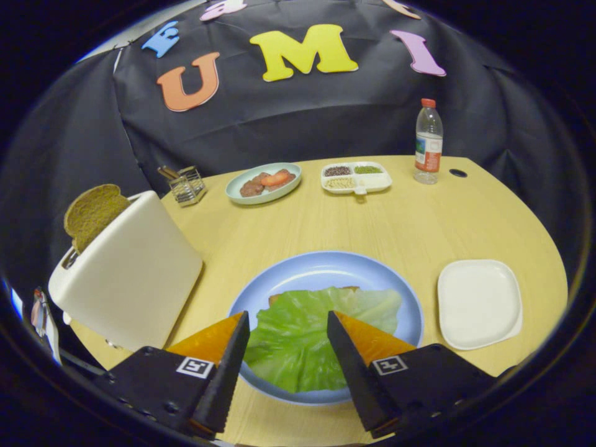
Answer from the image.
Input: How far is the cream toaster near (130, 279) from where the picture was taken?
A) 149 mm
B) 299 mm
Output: A)
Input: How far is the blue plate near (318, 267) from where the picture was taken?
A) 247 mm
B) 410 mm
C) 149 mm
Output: A)
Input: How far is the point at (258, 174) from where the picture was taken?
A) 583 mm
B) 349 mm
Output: A)
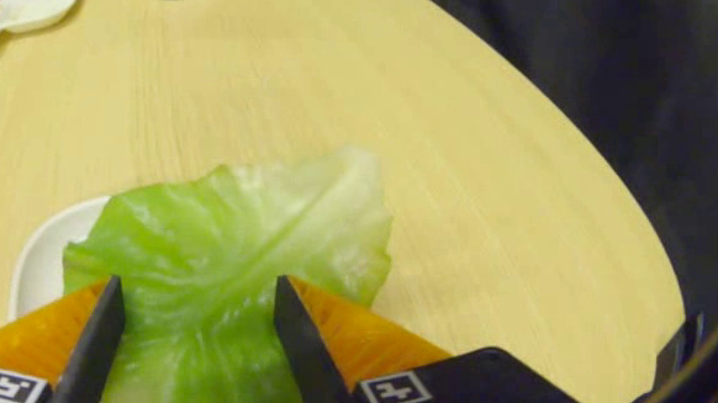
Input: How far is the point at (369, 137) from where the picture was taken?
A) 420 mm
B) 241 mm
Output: B)
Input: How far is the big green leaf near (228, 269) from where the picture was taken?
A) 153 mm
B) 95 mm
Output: A)
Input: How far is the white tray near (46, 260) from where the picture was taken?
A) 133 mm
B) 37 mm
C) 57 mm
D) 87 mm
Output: A)
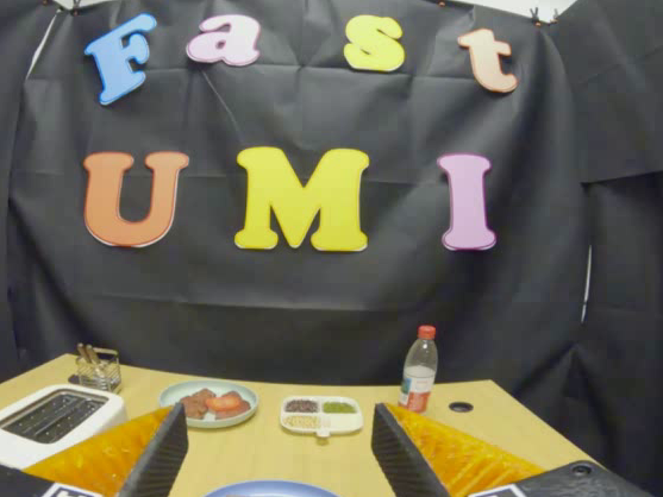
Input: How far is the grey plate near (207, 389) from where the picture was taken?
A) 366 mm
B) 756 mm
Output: B)
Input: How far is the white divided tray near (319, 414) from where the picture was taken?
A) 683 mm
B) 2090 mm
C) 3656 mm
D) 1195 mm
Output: A)
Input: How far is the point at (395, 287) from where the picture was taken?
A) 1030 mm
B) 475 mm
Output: A)
